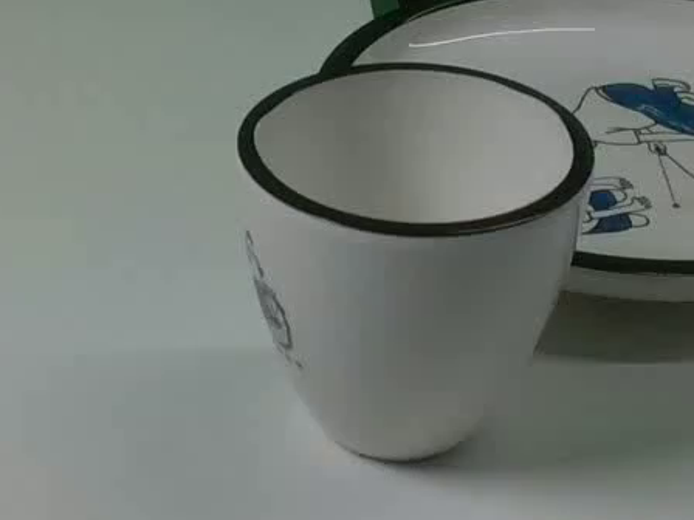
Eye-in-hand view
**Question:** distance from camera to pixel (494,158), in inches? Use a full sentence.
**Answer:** The depth of pixel (494,158) is 12.9 inches.

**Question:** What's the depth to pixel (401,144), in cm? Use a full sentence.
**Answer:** From where the picture was taken, pixel (401,144) is about 33.5 centimeters away.

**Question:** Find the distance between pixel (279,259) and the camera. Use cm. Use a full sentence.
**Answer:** In camera coordinates, pixel (279,259) has a depth of 28.8 centimeters.

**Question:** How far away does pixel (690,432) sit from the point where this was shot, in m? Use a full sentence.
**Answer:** The range from the camera to pixel (690,432) is 0.342 meters.

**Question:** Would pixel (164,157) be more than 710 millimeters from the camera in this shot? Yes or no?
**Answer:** no

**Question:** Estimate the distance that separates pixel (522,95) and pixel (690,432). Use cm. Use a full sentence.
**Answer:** Taking depth into account, pixel (522,95) and pixel (690,432) are 9.3 centimeters apart.

